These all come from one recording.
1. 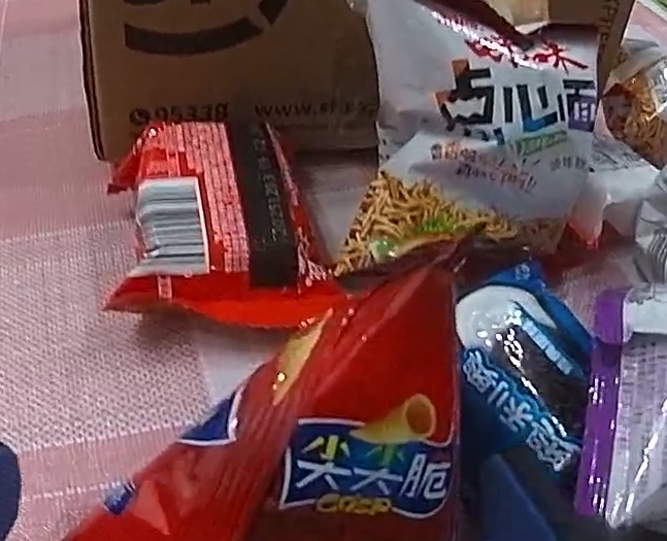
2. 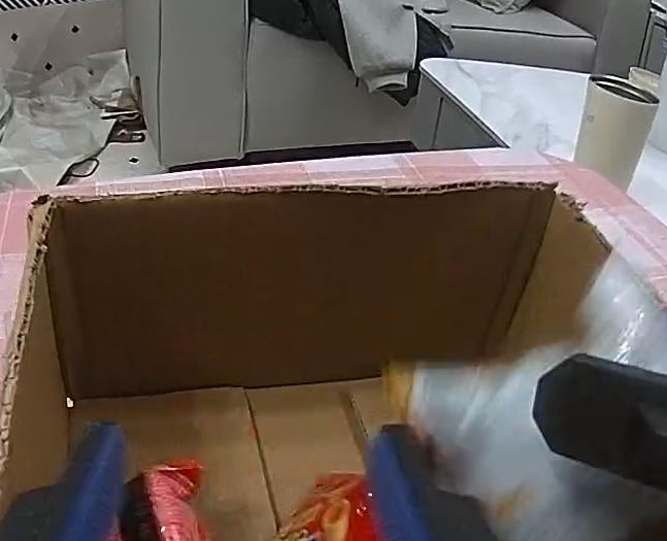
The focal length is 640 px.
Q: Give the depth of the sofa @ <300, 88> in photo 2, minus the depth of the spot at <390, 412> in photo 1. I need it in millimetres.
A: 1254 millimeters
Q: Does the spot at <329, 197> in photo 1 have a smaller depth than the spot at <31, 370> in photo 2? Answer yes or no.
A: no
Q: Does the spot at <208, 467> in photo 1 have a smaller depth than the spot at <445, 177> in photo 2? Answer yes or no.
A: yes
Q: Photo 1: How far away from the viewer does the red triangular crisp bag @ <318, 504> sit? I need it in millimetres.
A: 98 millimeters
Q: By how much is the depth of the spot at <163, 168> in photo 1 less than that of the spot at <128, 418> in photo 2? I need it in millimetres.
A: 71 millimeters
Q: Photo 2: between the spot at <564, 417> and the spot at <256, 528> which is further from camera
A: the spot at <256, 528>
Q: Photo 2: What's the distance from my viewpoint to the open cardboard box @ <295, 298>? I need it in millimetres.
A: 251 millimeters
